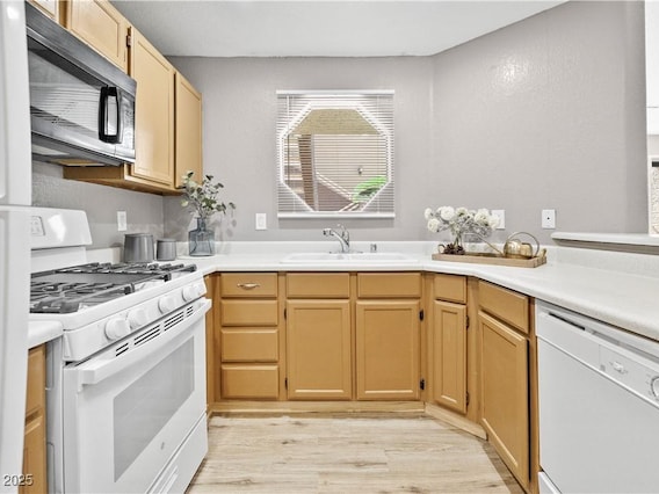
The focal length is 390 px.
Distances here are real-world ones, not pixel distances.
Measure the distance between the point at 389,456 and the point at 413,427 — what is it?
298 millimetres

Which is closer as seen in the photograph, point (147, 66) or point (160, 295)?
point (160, 295)

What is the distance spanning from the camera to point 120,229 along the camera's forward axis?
88.4 inches

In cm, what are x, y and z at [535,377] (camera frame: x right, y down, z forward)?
(74, 47, 139)

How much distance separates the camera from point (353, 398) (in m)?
2.20

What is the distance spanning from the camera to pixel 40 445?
0.91 meters

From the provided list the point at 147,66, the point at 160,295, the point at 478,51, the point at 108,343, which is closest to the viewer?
the point at 108,343

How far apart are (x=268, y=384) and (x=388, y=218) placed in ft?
4.52

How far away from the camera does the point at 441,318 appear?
2.10m

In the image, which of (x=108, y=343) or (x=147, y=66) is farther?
(x=147, y=66)

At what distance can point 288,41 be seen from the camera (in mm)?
2560

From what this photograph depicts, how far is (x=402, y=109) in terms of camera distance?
278 cm

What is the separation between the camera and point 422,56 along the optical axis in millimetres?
2737

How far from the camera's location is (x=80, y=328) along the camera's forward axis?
96 centimetres

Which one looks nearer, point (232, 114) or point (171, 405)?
point (171, 405)

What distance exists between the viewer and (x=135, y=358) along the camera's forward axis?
1149mm

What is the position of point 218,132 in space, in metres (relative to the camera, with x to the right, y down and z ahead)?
(-0.79, -0.82, 2.82)

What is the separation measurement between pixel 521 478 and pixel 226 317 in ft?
5.15

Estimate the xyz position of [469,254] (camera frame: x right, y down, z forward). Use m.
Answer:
(0.79, 0.04, 2.18)

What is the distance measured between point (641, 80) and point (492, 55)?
84 cm

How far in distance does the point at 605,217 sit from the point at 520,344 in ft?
3.53

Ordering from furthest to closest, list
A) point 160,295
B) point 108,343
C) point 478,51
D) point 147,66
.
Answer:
point 478,51, point 147,66, point 160,295, point 108,343

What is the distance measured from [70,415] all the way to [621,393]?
1.34 meters
